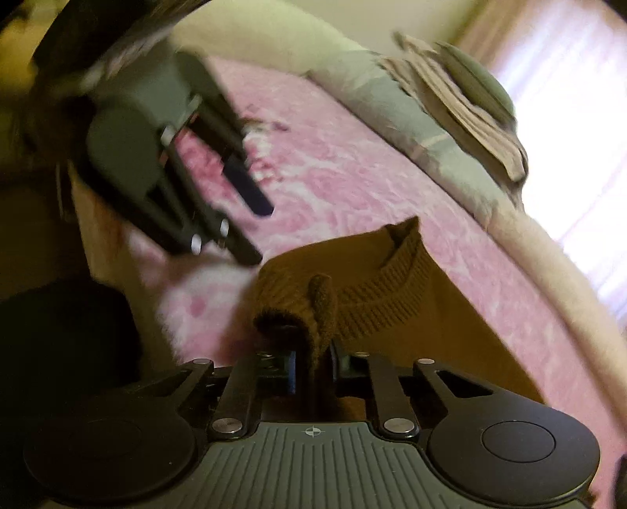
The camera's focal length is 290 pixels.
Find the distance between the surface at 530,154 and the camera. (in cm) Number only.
119.6
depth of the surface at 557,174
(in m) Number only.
1.115
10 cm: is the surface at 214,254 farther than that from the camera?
Yes.
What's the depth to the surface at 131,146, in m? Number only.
0.109
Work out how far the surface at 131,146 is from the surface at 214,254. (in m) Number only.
0.109
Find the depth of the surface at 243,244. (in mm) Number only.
195
